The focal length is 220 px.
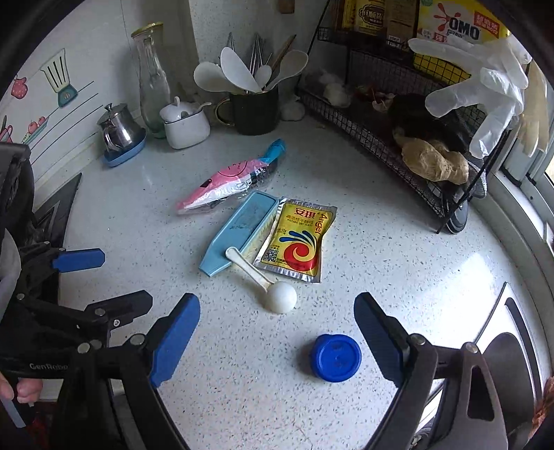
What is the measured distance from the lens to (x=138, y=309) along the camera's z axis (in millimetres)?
109

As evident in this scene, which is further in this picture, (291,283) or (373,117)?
(373,117)

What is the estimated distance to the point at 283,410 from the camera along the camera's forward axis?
0.427 feet

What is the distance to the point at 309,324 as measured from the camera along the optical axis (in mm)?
178

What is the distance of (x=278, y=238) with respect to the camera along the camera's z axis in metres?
0.225

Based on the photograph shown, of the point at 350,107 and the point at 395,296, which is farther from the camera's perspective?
the point at 350,107

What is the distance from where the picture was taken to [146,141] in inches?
15.78

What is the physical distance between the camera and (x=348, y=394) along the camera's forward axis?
5.30 inches

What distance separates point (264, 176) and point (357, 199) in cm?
12.4

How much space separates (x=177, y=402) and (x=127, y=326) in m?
0.100

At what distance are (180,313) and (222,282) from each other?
0.122m

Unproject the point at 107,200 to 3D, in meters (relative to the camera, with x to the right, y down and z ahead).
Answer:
(-0.304, -0.049, 0.294)

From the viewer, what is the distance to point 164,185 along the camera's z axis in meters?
0.300

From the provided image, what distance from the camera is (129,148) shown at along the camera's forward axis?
352 millimetres

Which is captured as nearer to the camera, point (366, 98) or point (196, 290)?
point (196, 290)

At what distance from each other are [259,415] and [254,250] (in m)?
0.167

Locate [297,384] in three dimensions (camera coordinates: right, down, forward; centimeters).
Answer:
(1.8, 13.6, 14.5)

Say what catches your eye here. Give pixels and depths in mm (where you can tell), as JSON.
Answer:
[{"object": "black wire rack", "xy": [399, 138]}, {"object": "pink foil wrapper", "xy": [227, 183], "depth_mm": 244}, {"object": "dark utensil cup", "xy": [255, 112], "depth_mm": 331}, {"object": "blue bottle cap", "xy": [335, 357], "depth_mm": 143}, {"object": "white sugar bowl", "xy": [186, 124], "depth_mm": 315}, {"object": "steel pot", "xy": [119, 133], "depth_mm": 324}]
